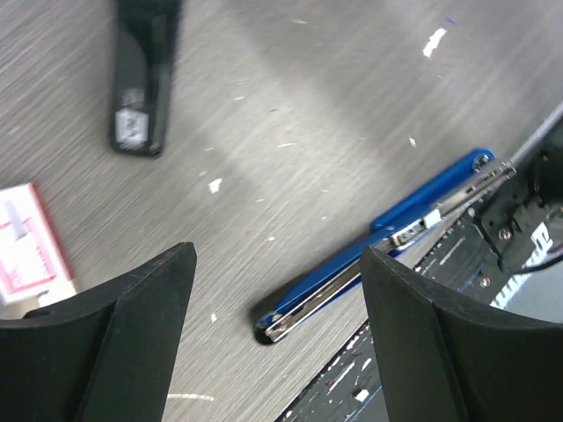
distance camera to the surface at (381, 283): 12 centimetres
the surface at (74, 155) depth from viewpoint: 23 centimetres
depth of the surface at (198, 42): 24 centimetres
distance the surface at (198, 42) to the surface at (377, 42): 15 centimetres
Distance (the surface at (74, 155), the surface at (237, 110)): 12 centimetres
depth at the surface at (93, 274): 24 centimetres
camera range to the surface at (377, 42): 29 centimetres
